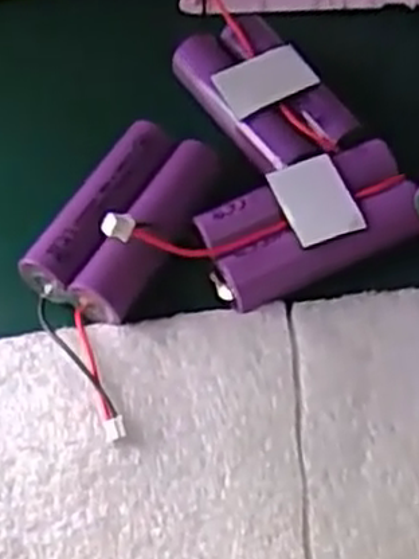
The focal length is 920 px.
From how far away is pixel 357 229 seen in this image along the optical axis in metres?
0.277

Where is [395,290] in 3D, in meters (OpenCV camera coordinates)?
(0.056, 0.004, 0.273)

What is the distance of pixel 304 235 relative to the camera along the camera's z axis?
0.276 metres

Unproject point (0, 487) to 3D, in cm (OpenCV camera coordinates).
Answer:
(-5.7, 5.7, 25.0)

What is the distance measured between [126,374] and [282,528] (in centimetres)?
6.5

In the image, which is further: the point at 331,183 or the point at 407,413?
the point at 331,183

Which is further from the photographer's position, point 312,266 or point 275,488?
point 312,266

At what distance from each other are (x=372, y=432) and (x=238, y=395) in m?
0.039

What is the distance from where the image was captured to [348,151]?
29.6 centimetres

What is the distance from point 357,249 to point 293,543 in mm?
94

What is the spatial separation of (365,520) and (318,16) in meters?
0.200

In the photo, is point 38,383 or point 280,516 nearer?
point 280,516

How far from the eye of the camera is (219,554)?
0.757 feet

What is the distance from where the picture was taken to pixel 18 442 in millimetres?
256

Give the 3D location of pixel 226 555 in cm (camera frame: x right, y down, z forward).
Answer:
(0.4, 7.1, 23.0)

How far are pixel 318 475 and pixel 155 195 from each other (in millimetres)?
104

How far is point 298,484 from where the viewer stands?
23.9cm

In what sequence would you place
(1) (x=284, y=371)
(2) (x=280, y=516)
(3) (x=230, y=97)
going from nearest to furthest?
(2) (x=280, y=516) < (1) (x=284, y=371) < (3) (x=230, y=97)

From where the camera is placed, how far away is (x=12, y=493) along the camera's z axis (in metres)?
0.248

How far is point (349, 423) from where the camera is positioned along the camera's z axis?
248 millimetres

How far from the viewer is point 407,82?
35.5cm

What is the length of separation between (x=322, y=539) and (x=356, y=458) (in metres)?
0.025

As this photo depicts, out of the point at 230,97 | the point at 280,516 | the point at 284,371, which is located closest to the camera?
the point at 280,516
